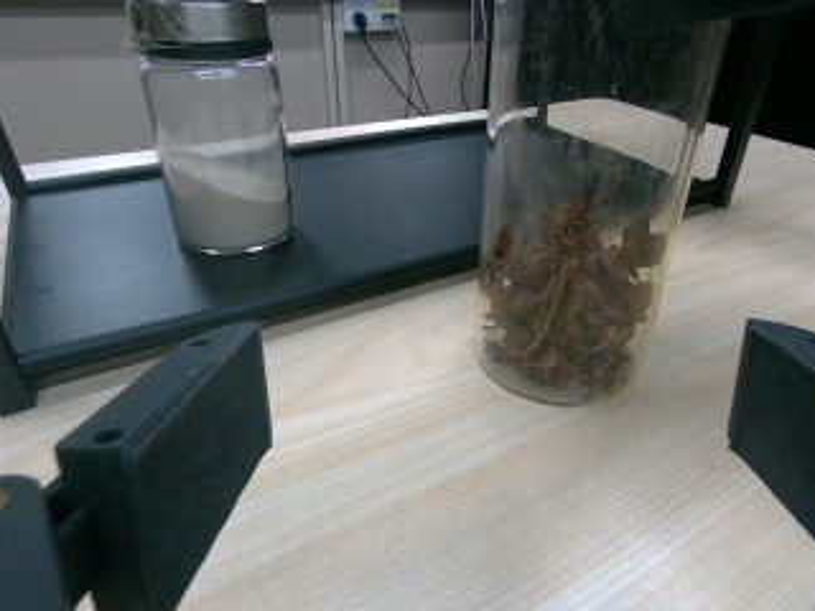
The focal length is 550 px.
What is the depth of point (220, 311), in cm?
21.3
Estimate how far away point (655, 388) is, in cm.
20.5
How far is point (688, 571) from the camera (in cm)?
14.2
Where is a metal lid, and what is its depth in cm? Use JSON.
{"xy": [194, 29], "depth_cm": 21.5}
